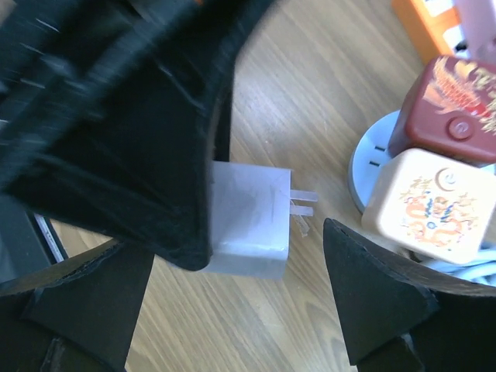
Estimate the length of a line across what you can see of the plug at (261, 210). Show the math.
Real size: about 5.7 cm
Opposite edges: (254, 276), (266, 166)
Size in the image = sqrt((266 - 254)^2 + (276 - 166)^2) = 111 px
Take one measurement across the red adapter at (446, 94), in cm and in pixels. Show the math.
Real size: about 5.9 cm
Opposite edges: (442, 154), (450, 56)
Size in the image = sqrt((450 - 442)^2 + (154 - 56)^2) = 98 px
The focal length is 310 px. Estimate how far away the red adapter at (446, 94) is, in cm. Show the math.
Depth = focal length * real size / size in the image = 310 * 5.9 / 98 = 18.7 cm
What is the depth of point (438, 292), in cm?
6.2
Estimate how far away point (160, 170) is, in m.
0.095
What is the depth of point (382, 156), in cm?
23.6
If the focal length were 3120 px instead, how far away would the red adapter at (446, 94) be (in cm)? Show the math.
Depth = focal length * real size / size in the image = 3120 * 5.9 / 98 = 187.8 cm
